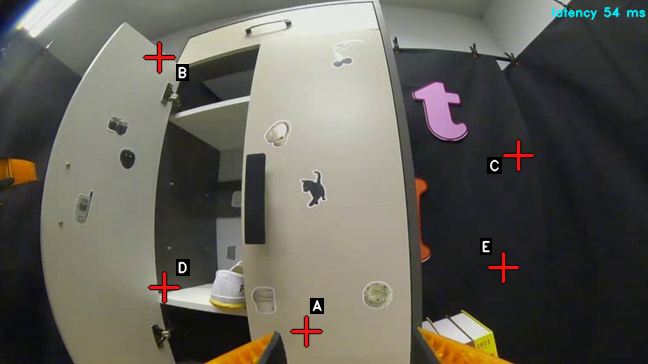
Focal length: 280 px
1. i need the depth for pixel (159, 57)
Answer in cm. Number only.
47.3
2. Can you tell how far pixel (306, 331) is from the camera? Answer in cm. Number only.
34.7
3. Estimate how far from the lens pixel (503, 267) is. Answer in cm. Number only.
66.9
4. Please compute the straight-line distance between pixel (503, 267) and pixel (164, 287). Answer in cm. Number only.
94.1
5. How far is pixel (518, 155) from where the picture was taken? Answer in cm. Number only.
76.2
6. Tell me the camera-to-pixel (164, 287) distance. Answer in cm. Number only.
48.1
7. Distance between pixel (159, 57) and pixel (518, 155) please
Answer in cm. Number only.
111.1
